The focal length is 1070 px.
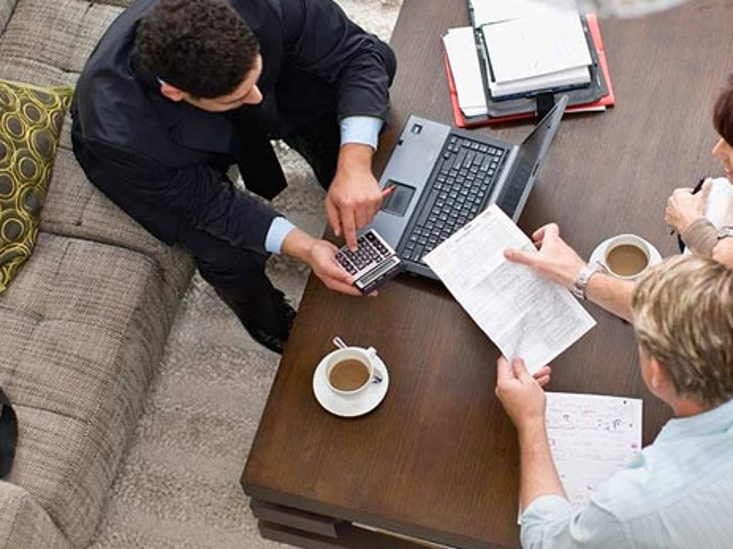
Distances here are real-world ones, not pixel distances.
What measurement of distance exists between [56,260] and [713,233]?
4.33 feet

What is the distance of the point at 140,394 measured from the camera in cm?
235

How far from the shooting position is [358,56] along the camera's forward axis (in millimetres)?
2110

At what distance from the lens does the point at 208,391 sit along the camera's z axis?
256 centimetres

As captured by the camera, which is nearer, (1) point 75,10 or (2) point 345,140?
(2) point 345,140

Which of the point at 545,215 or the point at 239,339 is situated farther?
the point at 239,339

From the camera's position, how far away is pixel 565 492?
68.3 inches

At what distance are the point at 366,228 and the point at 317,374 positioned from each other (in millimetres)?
293

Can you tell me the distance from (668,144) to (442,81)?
0.46 metres

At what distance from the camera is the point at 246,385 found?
2557 millimetres

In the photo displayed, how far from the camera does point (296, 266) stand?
2641 mm

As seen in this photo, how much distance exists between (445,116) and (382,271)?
14.8 inches

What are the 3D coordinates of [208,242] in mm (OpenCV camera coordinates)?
(-320, -64, 2183)

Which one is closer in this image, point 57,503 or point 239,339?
point 57,503

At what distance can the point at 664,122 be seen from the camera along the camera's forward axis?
80.6 inches

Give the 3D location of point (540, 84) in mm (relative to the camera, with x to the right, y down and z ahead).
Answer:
(335, -365, 2058)

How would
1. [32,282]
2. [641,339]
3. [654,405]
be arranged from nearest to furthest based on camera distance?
[641,339]
[654,405]
[32,282]

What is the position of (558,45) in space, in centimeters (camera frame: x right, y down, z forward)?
(37, -45, 208)

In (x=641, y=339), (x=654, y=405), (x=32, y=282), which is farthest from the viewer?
(x=32, y=282)

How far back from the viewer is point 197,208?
2.09m

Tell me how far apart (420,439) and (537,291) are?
33cm

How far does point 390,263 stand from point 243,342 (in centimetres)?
79

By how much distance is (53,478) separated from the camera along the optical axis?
2.07m
